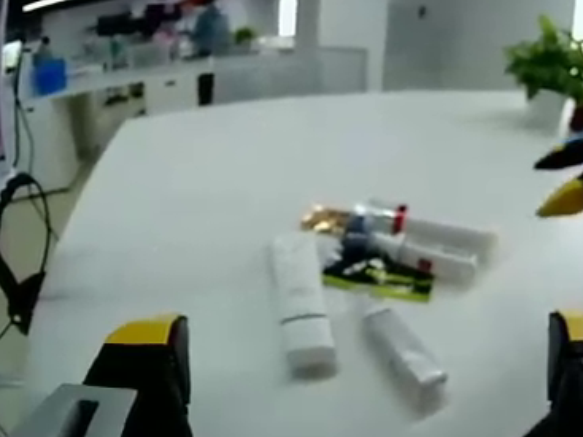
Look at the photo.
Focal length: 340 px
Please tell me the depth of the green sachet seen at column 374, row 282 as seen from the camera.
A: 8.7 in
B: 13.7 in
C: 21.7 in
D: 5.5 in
B

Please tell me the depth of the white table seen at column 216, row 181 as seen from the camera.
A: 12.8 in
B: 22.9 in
B

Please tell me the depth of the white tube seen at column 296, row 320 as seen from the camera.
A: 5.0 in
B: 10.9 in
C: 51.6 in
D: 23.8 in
B

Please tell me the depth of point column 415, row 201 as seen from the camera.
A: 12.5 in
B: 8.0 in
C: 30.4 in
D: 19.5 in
D

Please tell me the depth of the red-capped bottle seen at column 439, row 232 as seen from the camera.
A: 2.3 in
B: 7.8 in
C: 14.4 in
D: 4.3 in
C

